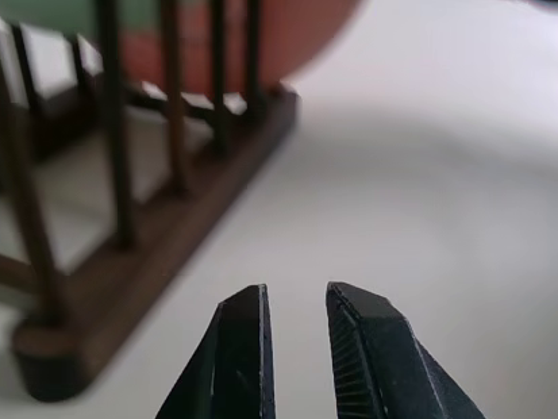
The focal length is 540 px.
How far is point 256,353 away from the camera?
0.07 m

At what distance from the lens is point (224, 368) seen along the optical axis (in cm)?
7.1

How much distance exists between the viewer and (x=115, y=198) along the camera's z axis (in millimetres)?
176

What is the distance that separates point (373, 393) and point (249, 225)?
0.17 meters

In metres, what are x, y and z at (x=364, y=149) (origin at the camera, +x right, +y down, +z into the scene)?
(0.046, -0.032, 0.297)

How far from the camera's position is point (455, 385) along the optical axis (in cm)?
7.0

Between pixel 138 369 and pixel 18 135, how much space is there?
0.08 metres

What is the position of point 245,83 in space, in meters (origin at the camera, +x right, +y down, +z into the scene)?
(-0.017, -0.062, 0.269)

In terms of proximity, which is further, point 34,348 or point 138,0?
point 138,0

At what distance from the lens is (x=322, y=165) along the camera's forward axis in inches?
10.94

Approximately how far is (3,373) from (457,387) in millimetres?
138

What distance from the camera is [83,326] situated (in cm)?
15.4

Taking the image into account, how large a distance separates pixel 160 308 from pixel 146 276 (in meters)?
0.01

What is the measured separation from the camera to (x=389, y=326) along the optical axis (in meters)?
0.08

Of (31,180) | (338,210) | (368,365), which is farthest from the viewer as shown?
(338,210)

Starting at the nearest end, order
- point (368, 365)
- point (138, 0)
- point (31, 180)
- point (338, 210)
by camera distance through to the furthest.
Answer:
point (368, 365) < point (31, 180) < point (138, 0) < point (338, 210)

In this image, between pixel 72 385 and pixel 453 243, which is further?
pixel 453 243

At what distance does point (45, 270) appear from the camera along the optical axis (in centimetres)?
14.5

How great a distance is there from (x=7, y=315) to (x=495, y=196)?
219 mm

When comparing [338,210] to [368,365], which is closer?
[368,365]

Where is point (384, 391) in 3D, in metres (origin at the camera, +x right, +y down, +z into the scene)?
(0.013, 0.023, 0.066)

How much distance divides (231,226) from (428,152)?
12.9 centimetres

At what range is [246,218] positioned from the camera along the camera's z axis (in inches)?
9.23
